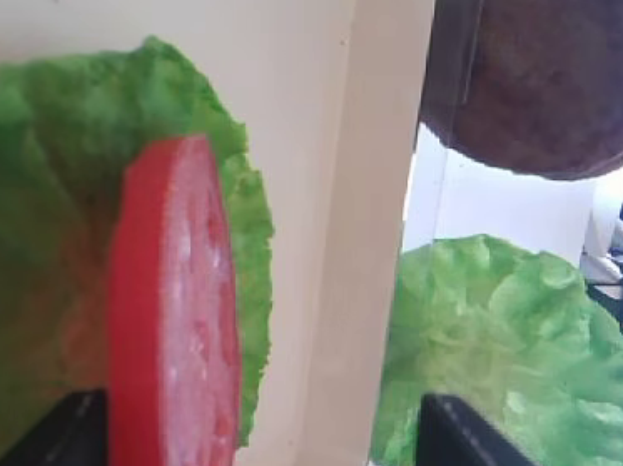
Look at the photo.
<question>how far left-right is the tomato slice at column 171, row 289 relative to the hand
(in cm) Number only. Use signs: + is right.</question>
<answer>-1.3</answer>
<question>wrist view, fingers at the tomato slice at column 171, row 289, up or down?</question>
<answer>up</answer>
